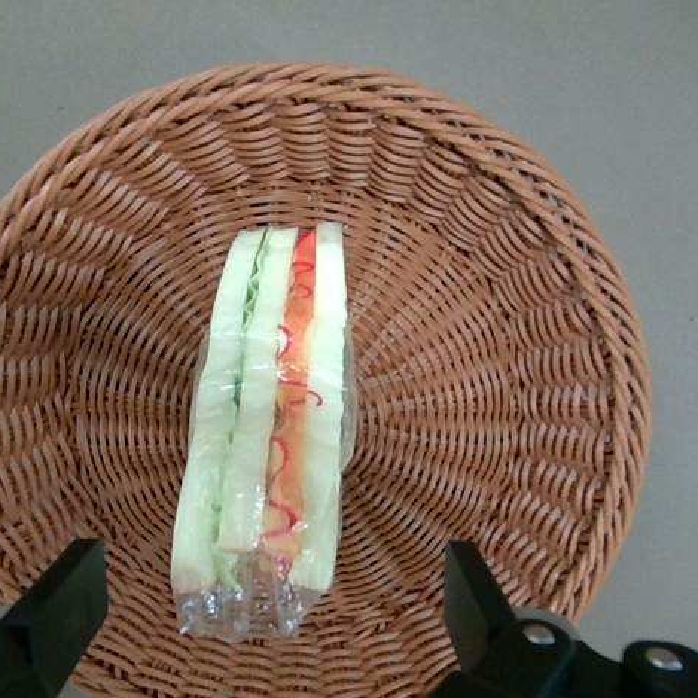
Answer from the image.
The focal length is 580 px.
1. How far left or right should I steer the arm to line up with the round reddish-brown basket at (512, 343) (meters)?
Something like 0.104 m to the right.
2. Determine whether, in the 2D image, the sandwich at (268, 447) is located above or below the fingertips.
The sandwich at (268, 447) appears above the fingertips in the 2D image.
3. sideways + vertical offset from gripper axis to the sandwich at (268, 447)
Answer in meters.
Go 0.005 m to the left and 0.023 m up.
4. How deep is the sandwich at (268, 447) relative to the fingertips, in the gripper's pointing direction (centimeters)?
Approx. 2.4 cm.
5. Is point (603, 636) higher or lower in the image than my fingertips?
In the image, point (603, 636) appears lower than the fingertips.
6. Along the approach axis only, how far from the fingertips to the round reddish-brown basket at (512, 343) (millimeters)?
120 mm or so.
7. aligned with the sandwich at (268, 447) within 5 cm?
Yes.
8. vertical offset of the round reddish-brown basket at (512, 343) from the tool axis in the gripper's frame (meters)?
It's 0.044 m up in the gripper's frame.
